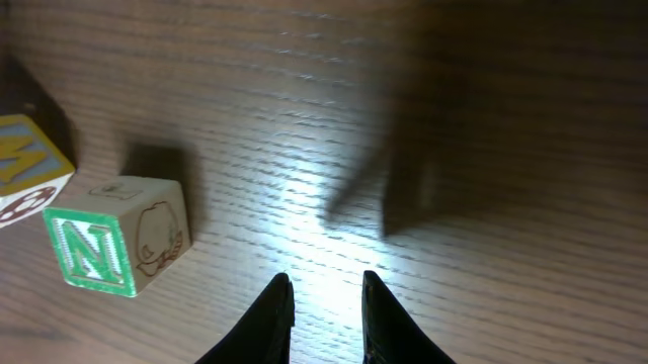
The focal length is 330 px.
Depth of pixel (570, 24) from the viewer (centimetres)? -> 7.7
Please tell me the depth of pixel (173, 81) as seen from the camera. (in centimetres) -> 10.8
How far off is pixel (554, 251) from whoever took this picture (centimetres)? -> 9.5
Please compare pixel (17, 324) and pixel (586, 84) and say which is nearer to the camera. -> pixel (586, 84)
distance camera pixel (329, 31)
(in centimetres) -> 9.1
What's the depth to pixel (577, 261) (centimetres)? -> 9.5
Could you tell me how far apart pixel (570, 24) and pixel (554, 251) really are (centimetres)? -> 6.1
